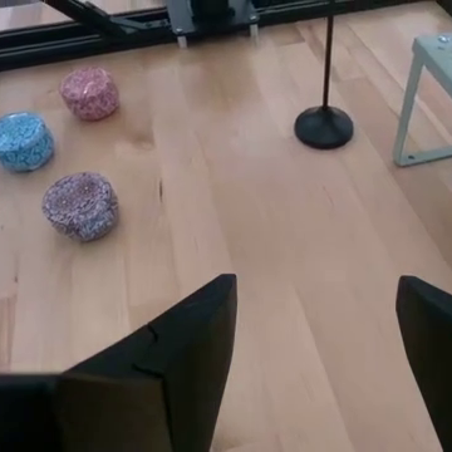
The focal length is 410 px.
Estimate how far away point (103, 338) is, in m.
0.33
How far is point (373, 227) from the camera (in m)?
0.40
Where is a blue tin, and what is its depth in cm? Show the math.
Position in the image: (18, 139)
Edge pixels: (3, 117), (37, 168)
Span in pixels = sqrt((37 - 3)^2 + (168 - 117)^2) = 61 px
True span ≈ 6.5 cm
Depth = focal length * true span / span in pixels = 410 * 6.5 / 61 = 43.7 cm
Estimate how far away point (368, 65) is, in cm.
55.7
